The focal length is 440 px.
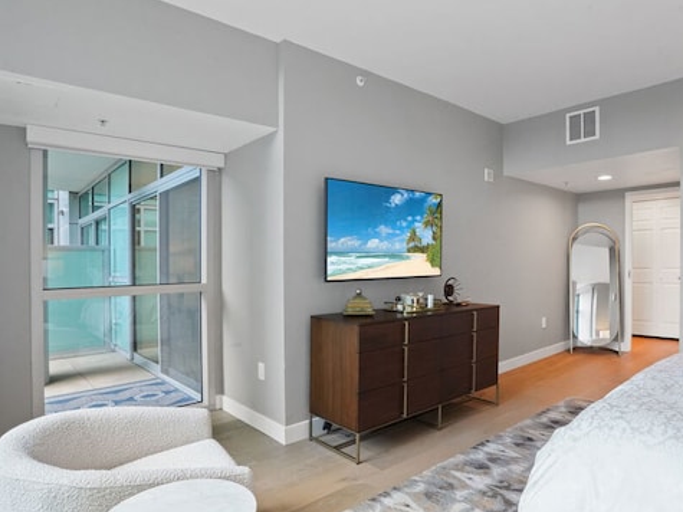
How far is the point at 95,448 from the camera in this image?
1912mm

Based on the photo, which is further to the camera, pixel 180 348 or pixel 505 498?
pixel 180 348

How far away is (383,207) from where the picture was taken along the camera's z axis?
3.45m

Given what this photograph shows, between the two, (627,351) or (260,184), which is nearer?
(260,184)

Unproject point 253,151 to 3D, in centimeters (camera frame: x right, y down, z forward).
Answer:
(-65, -78, 335)

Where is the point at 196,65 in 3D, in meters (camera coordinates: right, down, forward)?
(-0.88, -1.17, 2.75)

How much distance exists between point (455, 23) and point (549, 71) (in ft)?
3.79

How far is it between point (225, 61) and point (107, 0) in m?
0.68

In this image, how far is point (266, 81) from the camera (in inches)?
119

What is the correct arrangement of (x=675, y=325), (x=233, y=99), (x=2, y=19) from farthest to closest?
(x=675, y=325) > (x=233, y=99) > (x=2, y=19)

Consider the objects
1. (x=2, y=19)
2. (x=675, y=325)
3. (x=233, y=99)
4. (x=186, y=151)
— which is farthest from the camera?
(x=675, y=325)

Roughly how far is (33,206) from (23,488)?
209 cm

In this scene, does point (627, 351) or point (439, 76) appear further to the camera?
point (627, 351)

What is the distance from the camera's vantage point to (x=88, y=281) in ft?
10.7

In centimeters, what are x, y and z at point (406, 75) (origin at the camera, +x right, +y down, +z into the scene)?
(53, -146, 354)

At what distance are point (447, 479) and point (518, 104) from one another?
11.1ft

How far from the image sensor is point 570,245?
18.8ft

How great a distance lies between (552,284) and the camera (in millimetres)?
5460

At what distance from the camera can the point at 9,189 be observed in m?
2.88

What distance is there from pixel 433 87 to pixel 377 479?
3.05 m

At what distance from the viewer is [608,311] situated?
555cm

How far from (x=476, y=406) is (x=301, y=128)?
105 inches

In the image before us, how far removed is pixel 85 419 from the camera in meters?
1.93
